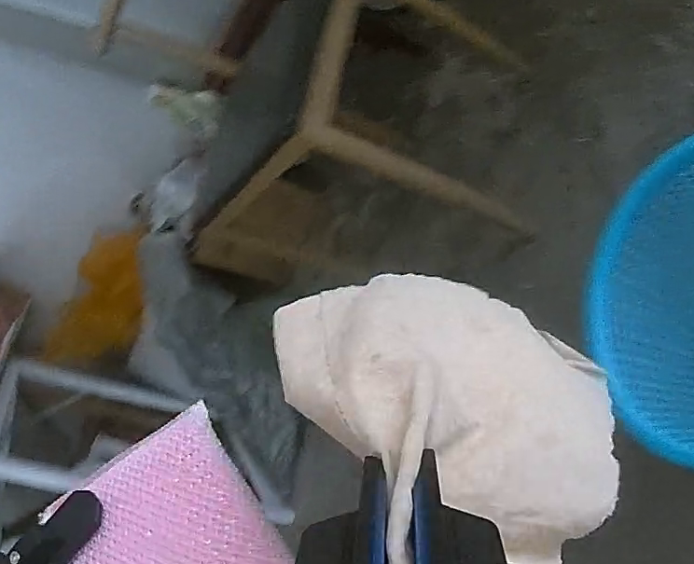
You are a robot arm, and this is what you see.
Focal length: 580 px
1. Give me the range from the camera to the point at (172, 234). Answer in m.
The point at (172, 234) has a depth from the camera of 1.45 meters.
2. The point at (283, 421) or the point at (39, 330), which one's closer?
In the comparison between the point at (39, 330) and the point at (283, 421), the closer to the camera is the point at (283, 421).
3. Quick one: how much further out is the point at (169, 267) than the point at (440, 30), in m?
Subtracting the depth of the point at (440, 30) from that of the point at (169, 267) gives 0.20 meters.
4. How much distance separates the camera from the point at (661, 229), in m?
The point at (661, 229) appears at a camera distance of 0.42 meters.
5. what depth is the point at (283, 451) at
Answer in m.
From the lens, the point at (283, 451) is about 1.26 meters away.
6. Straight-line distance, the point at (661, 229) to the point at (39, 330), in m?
The vector from the point at (661, 229) to the point at (39, 330) has a length of 2.18 meters.
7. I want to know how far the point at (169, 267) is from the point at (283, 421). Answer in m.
From the point at (169, 267) to the point at (283, 421) it is 0.50 meters.
